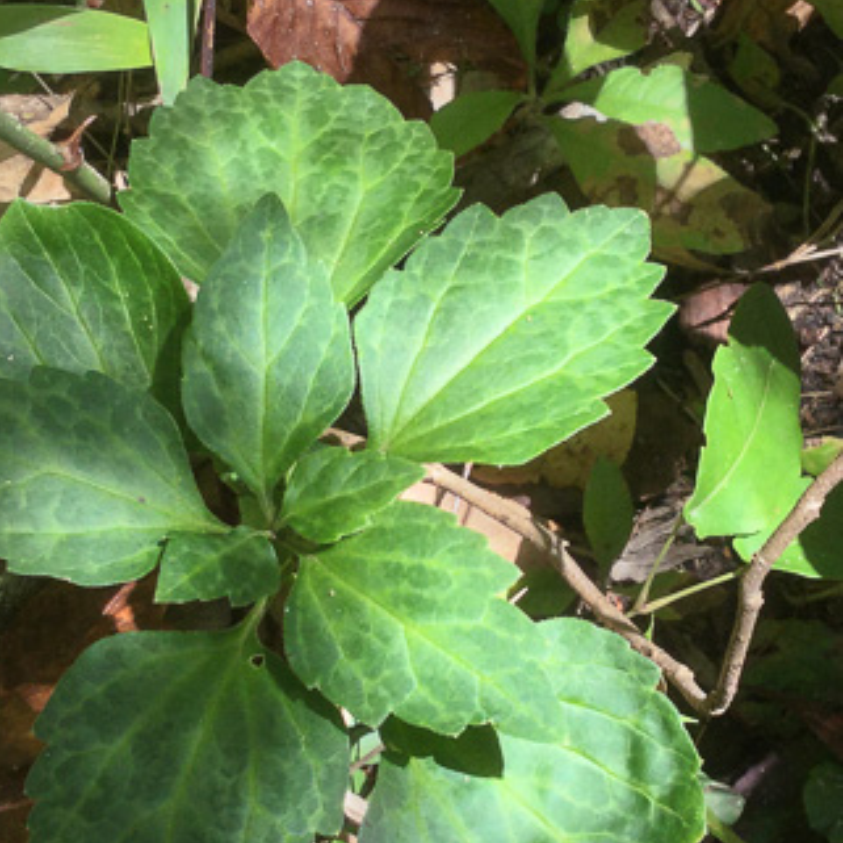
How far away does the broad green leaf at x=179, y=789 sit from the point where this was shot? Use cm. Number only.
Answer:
37.5
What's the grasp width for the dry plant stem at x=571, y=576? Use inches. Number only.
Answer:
0.2
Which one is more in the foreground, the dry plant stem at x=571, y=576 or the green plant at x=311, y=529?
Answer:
green plant
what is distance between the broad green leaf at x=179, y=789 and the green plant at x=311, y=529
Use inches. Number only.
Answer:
2.2
